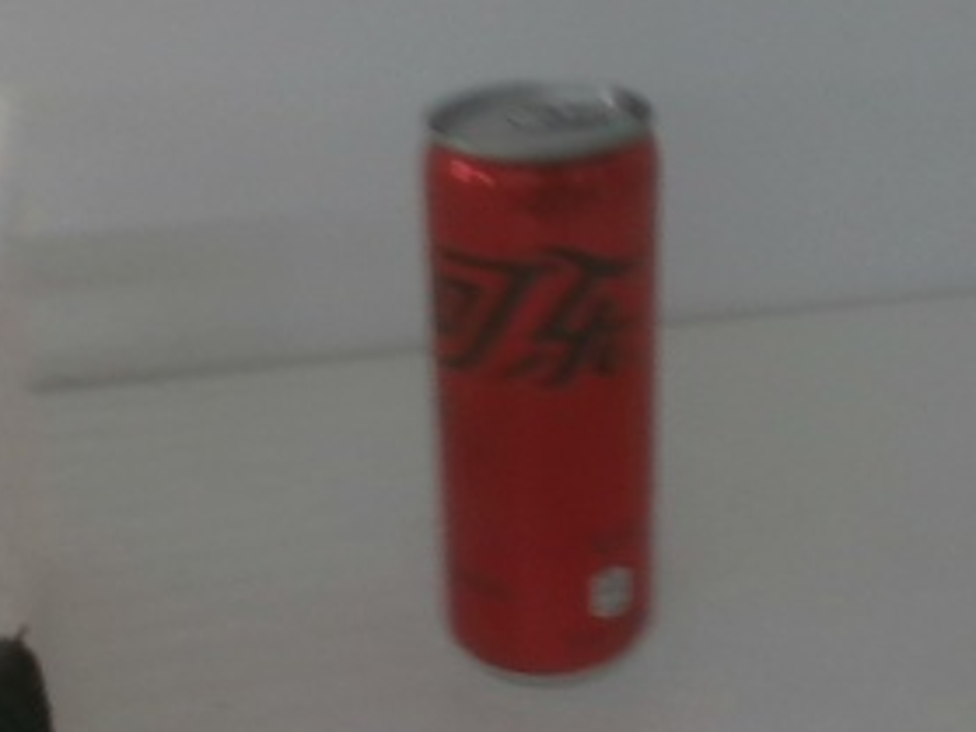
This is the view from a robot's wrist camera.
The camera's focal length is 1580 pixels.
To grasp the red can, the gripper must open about 5.1 centimeters.
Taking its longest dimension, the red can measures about 14.8 centimeters.
